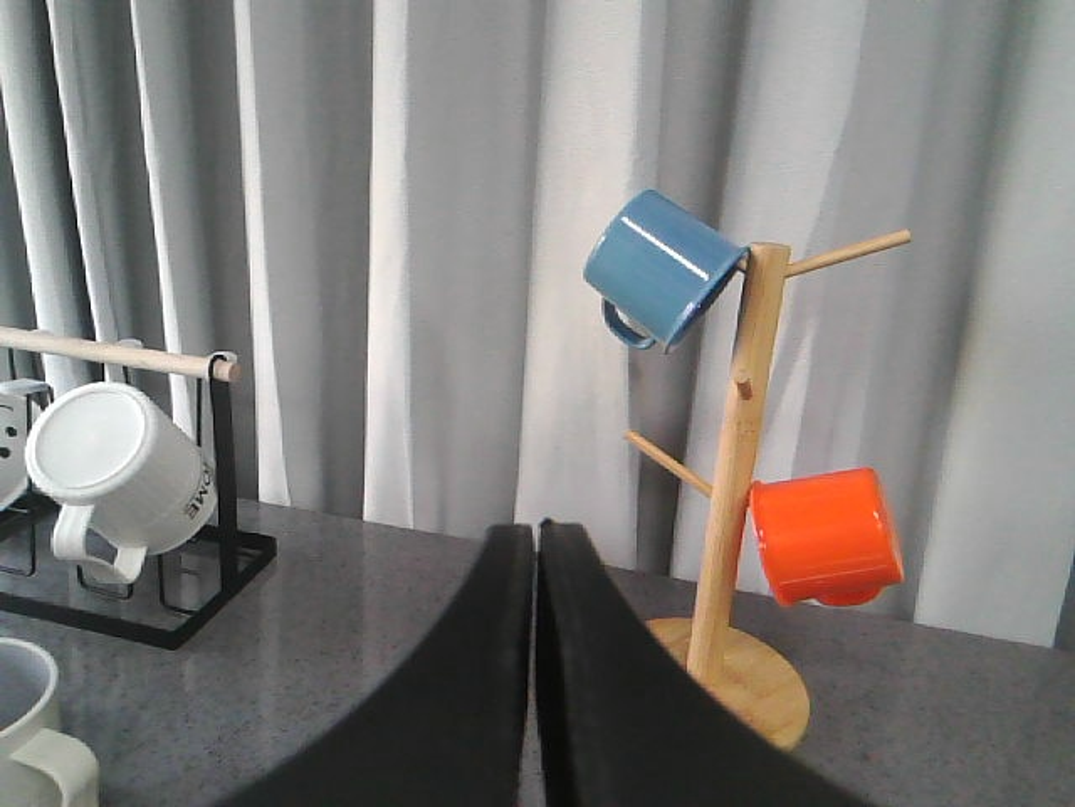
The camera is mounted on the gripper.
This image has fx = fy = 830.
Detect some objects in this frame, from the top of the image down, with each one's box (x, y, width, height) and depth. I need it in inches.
1. gray curtain: [0, 0, 1075, 644]; 24.6 in
2. blue mug: [585, 190, 162, 163]; 17.5 in
3. wooden mug tree: [627, 230, 283, 518]; 21.3 in
4. black metal rack: [0, 353, 277, 296]; 23.9 in
5. white mug: [27, 382, 190, 201]; 19.3 in
6. red mug: [749, 467, 155, 138]; 18.0 in

